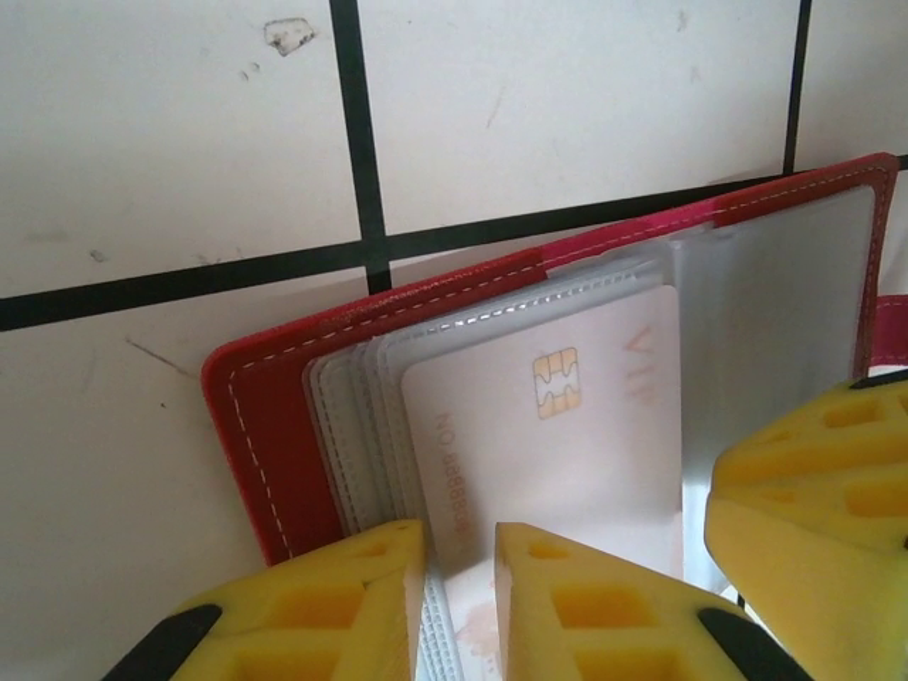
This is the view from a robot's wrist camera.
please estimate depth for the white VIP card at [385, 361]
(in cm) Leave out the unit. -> 8.2
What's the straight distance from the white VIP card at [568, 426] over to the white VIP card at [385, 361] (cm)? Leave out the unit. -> 3.6
